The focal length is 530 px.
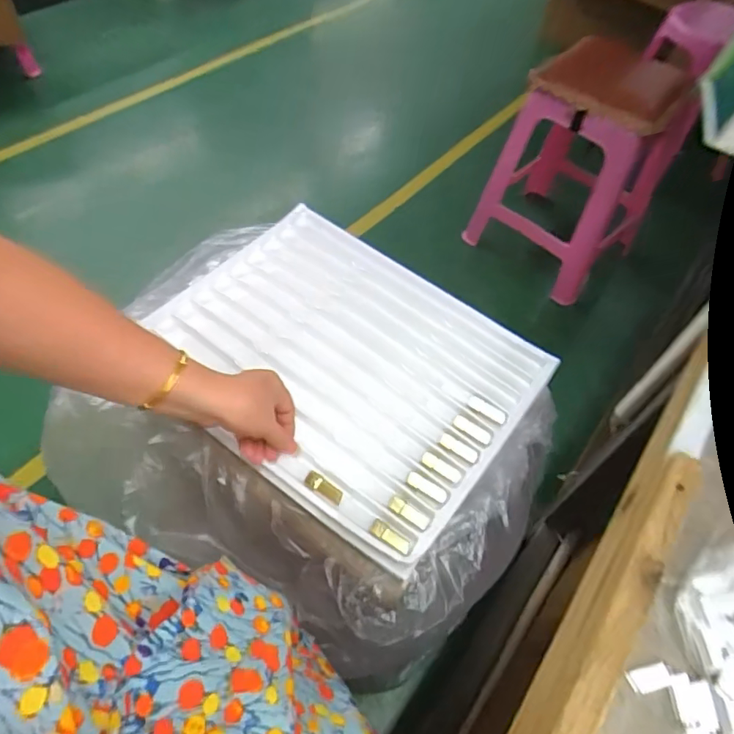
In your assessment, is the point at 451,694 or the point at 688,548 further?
the point at 451,694

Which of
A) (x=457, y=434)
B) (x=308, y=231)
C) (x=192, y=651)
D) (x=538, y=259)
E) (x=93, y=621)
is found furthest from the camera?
(x=538, y=259)

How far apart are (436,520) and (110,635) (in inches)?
11.88

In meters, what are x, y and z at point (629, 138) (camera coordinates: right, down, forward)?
(0.559, -0.487, 1.124)

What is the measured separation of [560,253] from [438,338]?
33.66 inches

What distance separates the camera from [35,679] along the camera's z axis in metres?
0.200

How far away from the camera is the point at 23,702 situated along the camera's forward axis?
0.196 meters

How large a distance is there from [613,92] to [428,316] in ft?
2.733

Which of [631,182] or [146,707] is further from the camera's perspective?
[631,182]

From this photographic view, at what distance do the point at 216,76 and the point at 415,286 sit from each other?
1.940 metres

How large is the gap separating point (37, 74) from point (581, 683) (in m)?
2.431

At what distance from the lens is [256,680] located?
31.8 centimetres

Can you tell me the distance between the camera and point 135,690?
278 millimetres

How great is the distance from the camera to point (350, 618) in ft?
1.585

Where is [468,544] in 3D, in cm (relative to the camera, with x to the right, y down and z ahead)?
(10.1, 17.7, 52.6)

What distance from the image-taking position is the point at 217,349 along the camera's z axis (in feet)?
2.008

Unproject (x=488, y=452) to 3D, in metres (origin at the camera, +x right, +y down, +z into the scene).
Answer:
(0.128, 0.090, 0.555)

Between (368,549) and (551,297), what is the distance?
107.3 centimetres

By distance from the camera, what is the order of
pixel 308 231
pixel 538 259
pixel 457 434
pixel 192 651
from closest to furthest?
pixel 192 651 → pixel 457 434 → pixel 308 231 → pixel 538 259

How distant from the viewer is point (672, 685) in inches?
11.47

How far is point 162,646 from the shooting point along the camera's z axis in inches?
11.72

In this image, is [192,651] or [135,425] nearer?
[192,651]

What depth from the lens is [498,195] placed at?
1.392m
